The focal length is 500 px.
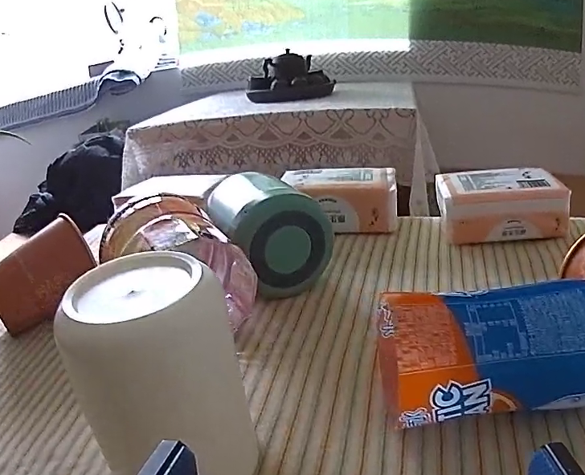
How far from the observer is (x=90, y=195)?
147.4 centimetres

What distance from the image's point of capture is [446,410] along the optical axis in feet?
0.660

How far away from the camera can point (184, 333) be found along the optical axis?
17.0 cm

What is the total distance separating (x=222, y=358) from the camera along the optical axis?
18.6 cm

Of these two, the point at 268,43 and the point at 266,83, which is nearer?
the point at 266,83

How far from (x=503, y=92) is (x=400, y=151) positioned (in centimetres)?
83.0

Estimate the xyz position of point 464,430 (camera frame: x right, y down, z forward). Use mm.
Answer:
(85, 95, 221)

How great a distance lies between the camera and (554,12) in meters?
1.472

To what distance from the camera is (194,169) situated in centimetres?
121.4

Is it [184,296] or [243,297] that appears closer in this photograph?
[184,296]

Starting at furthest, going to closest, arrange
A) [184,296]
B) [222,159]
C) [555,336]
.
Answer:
[222,159] > [555,336] > [184,296]

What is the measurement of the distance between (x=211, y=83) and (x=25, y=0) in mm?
1200

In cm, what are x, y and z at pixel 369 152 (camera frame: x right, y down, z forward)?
(17.0, -19.6, 110.4)

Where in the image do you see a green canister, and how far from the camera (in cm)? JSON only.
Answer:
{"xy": [278, 239], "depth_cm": 34.0}

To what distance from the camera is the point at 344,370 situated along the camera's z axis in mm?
278

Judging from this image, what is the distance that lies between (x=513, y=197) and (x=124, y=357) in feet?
1.145

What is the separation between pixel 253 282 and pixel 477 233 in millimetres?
216

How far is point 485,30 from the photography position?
5.129ft
